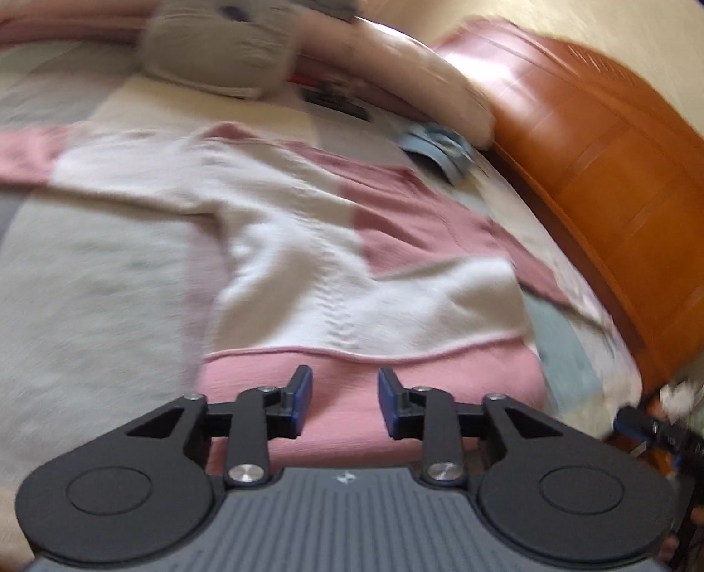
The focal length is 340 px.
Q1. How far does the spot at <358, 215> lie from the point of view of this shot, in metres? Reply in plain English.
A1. Seen from the camera, the spot at <358, 215> lies at a depth of 0.381 metres.

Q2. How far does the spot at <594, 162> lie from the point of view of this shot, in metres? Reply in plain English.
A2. Seen from the camera, the spot at <594, 162> lies at a depth of 0.763 metres.

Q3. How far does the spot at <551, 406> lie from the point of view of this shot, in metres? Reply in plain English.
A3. Seen from the camera, the spot at <551, 406> lies at a depth of 0.345 metres.

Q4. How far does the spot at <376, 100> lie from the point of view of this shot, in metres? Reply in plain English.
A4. Seen from the camera, the spot at <376, 100> lies at a depth of 0.831 metres.

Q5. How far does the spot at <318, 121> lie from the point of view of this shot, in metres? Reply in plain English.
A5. Seen from the camera, the spot at <318, 121> lies at a depth of 0.569 metres.

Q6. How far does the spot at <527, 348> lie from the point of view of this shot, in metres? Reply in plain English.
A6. Seen from the camera, the spot at <527, 348> lies at a depth of 0.305 metres.

